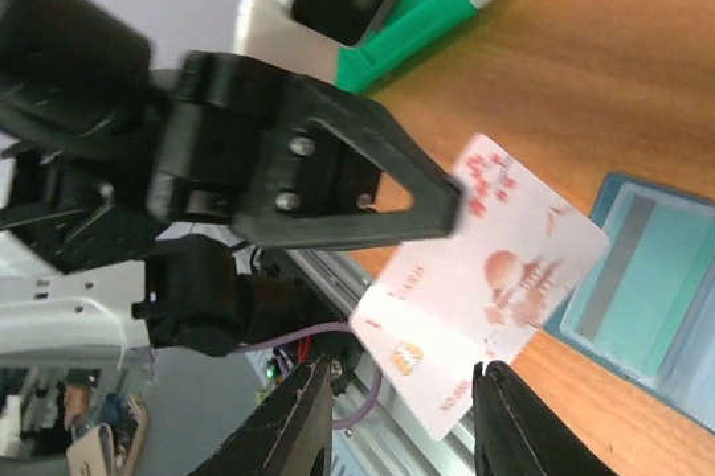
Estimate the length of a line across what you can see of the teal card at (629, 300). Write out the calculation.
Real span ≈ 8.6 cm
Edges: (604, 353), (675, 207)
Span in the image = √((675 - 604)² + (353 - 207)²) = 162 px
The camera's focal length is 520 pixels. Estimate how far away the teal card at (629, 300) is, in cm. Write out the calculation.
Distance from the camera = focal length × real span / span in the image = 520 × 8.6 / 162 = 27.6 cm
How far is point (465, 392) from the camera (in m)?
0.158
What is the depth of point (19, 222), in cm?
25.9
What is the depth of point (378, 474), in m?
0.387
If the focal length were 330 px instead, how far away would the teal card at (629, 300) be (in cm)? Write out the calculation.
Distance from the camera = focal length × real span / span in the image = 330 × 8.6 / 162 = 17.5 cm
